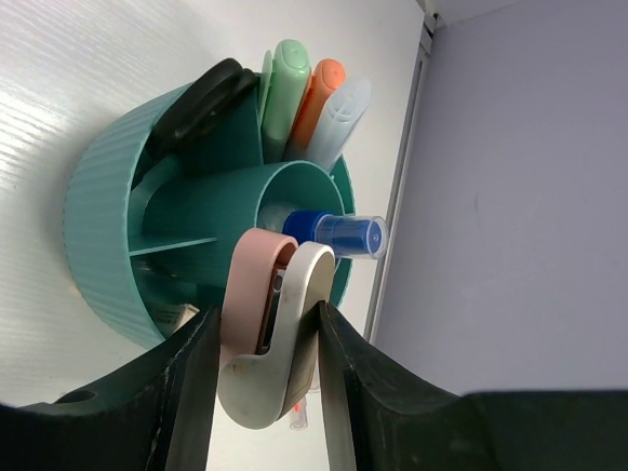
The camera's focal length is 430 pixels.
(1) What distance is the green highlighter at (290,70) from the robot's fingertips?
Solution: ~102 millimeters
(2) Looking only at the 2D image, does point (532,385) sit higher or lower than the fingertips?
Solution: lower
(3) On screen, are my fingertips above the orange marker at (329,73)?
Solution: no
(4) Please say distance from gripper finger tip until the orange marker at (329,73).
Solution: ~110 millimeters
